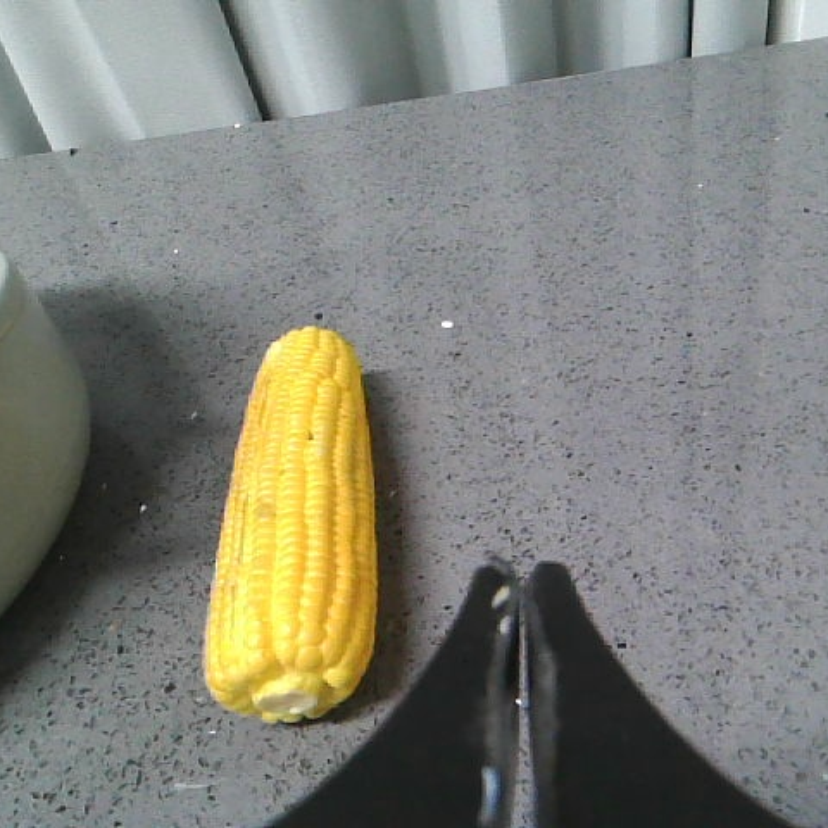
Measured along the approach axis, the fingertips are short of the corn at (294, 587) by 11.5 centimeters.
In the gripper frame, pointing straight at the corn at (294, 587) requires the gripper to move down.
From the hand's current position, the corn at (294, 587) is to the left.
